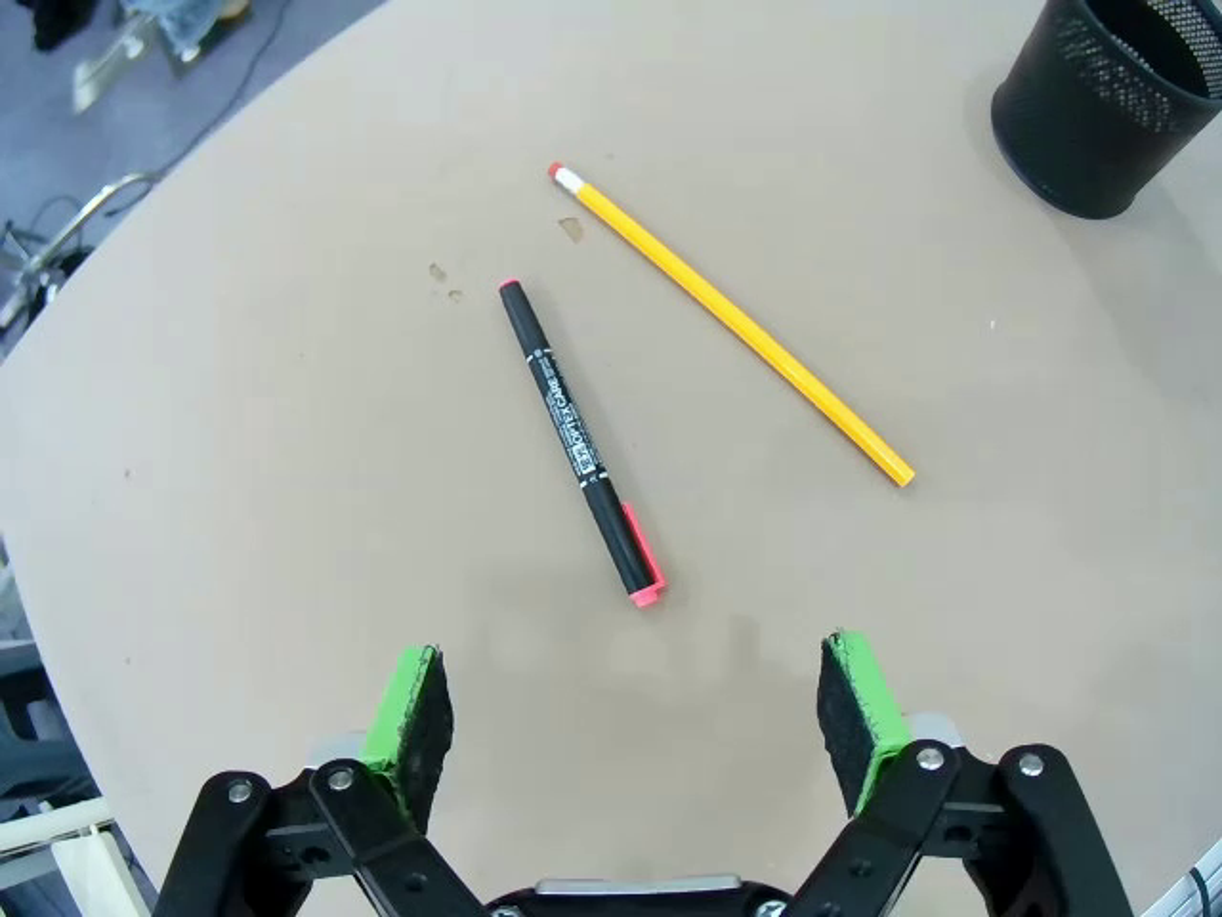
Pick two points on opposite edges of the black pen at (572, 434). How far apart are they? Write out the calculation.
True size ~ 13.2 cm
Edges: (502, 288), (653, 603)
Size in the image = sqrt((653 - 502)**2 + (603 - 288)**2) = 349 px
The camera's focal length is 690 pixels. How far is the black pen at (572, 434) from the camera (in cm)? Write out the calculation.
Depth = focal length * true size / size in the image = 690 * 13.2 / 349 = 26.1 cm
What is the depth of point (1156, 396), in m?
0.22
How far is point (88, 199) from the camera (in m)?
1.46
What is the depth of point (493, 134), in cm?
28.0
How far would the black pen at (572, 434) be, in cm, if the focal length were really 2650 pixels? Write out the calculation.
Depth = focal length * true size / size in the image = 2650 * 13.2 / 349 = 100.2 cm
